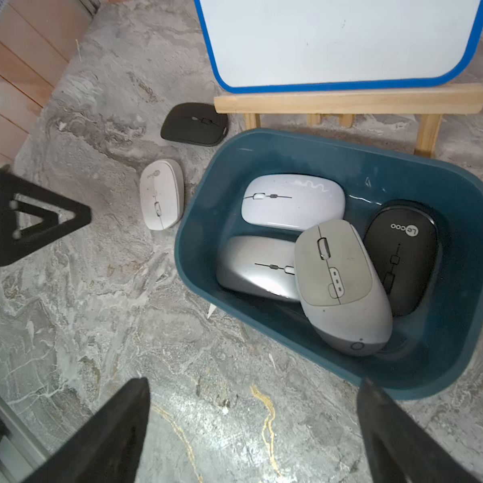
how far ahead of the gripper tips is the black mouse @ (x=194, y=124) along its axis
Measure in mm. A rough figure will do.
~353 millimeters.
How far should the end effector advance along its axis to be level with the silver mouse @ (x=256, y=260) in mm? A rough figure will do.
~175 millimeters.
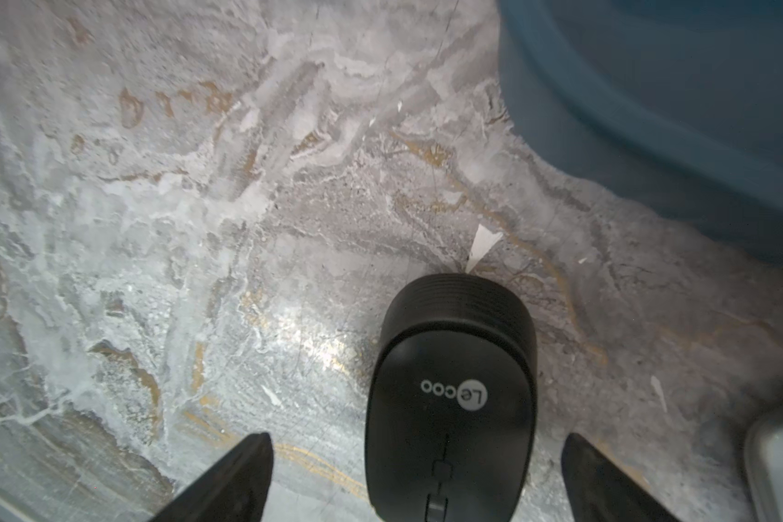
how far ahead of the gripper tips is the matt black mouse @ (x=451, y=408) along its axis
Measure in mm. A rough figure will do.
~6 millimeters.
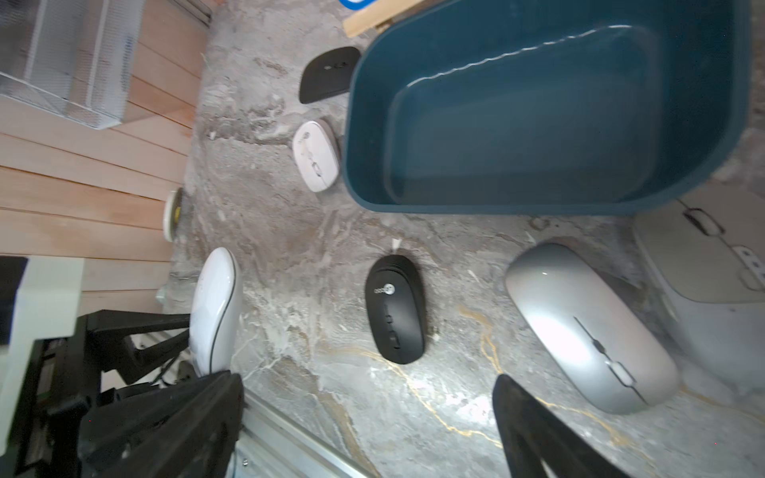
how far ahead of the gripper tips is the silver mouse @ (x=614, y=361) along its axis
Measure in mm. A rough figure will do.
~62 millimeters.
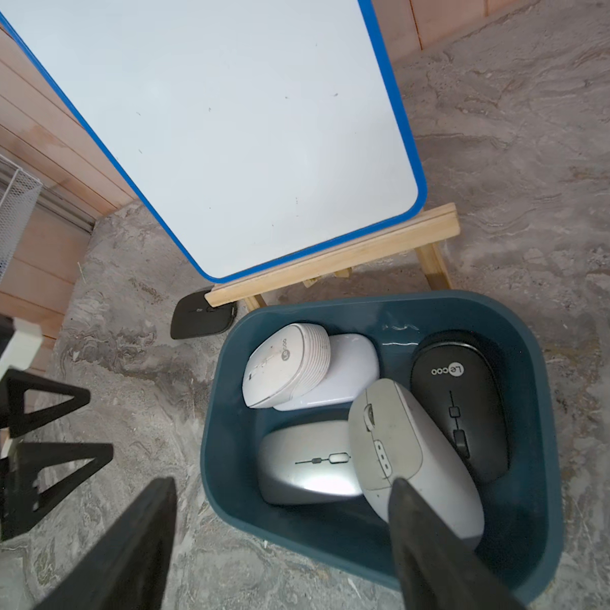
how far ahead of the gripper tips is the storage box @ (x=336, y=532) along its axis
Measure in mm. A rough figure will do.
~91 millimeters.
